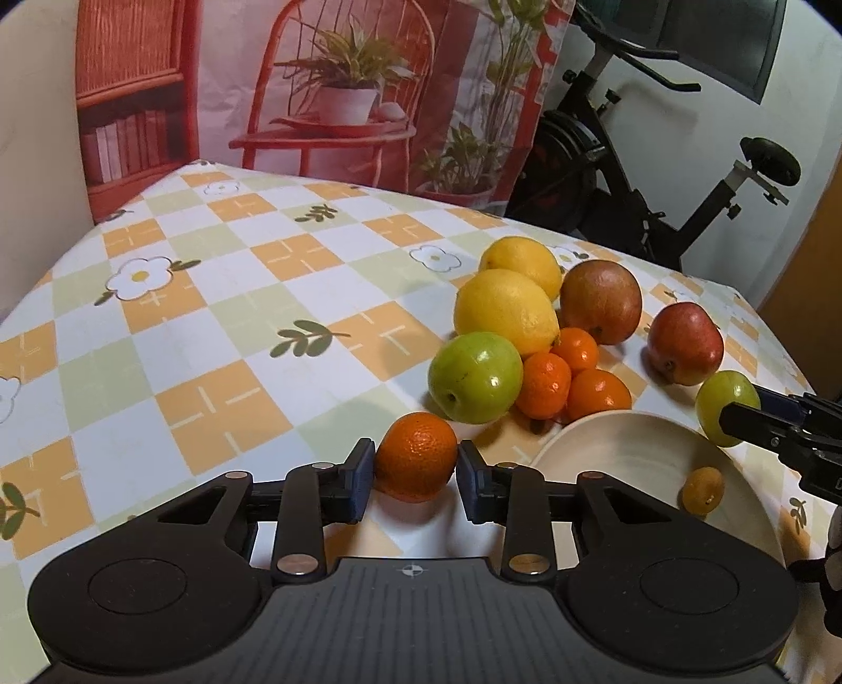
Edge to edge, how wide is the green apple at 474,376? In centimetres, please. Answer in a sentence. A gripper closing on the green apple at 474,376 needs an opening of about 4.8 cm.
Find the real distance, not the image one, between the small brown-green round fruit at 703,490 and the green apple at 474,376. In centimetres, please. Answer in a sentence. distance from the small brown-green round fruit at 703,490 to the green apple at 474,376 is roughly 15.1 cm
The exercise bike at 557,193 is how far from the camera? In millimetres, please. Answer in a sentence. In camera coordinates, the exercise bike at 557,193 has a depth of 1233 mm.
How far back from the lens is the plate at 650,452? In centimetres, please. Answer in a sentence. The estimated depth of the plate at 650,452 from the camera is 19.8 cm.
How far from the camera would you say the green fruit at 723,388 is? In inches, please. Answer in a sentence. Looking through the camera, the green fruit at 723,388 is about 7.1 in away.
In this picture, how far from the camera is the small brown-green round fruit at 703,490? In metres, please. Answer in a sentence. The camera is separated from the small brown-green round fruit at 703,490 by 0.168 m.
